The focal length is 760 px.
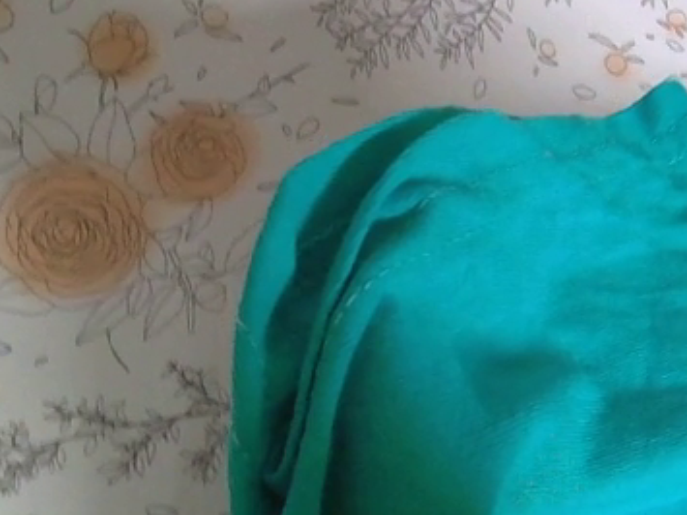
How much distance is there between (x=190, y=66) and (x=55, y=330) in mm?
86

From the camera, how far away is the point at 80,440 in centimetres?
20.9

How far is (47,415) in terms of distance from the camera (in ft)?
0.687

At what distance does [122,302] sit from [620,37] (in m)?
0.190

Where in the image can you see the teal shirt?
(635,353)

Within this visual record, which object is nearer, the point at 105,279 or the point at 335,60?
the point at 105,279

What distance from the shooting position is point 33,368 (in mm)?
211

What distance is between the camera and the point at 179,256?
0.223 meters

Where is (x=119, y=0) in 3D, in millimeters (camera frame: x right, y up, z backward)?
(-66, 75, -234)

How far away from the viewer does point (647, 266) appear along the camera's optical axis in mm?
225

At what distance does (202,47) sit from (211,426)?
11.3 centimetres

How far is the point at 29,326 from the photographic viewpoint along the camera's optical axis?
21.3cm

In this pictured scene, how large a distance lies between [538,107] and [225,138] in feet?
0.342

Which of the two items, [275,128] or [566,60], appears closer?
[275,128]

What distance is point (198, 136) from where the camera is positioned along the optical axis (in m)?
0.231

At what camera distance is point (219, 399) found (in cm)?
21.7

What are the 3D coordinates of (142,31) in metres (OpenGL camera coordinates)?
(-0.059, 0.066, -0.234)

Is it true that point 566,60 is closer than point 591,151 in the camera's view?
No
